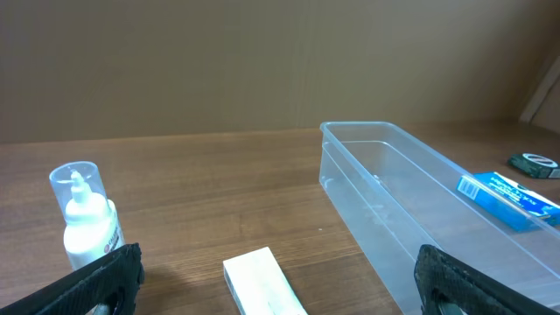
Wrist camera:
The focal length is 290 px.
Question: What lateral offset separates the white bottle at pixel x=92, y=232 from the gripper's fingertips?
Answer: 139mm left.

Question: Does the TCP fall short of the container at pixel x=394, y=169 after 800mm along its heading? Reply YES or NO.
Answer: NO.

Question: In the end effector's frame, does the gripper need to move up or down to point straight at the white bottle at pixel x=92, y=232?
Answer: Down.

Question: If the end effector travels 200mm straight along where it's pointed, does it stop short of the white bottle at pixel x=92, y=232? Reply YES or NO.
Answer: NO.

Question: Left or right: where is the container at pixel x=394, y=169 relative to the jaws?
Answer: Right.

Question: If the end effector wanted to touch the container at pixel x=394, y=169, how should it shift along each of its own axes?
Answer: 184mm right / 146mm down / 335mm forward.

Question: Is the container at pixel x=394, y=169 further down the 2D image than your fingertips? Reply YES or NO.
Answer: NO.

